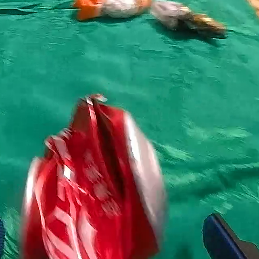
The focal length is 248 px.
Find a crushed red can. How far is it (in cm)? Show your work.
Position in the image: (93, 216)
Edges: (29, 171), (160, 239)
Span in the image = sqrt((160 - 29)^2 + (239 - 171)^2) = 148 px
Physical span ≈ 5.6 cm
Distance from the camera = focal length * physical span / span in the image = 248 * 5.6 / 148 = 9.4 cm
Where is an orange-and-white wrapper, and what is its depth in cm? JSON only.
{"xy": [112, 0], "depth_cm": 24.0}
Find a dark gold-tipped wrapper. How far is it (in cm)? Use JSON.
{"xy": [185, 18], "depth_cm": 24.1}
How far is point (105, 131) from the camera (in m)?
0.099
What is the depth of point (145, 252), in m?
0.090
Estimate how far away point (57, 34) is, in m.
0.227
